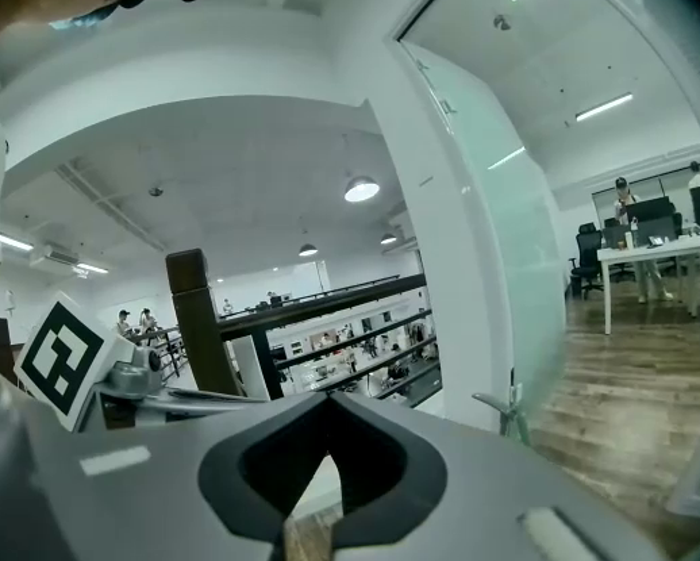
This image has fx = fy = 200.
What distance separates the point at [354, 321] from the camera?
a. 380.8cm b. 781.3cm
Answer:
b. 781.3cm
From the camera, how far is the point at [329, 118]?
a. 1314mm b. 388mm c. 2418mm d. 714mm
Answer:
a. 1314mm
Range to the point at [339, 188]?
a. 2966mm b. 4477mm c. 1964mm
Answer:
b. 4477mm
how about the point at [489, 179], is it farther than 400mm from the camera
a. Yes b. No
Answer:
a. Yes
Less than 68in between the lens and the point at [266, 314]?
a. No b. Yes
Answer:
b. Yes
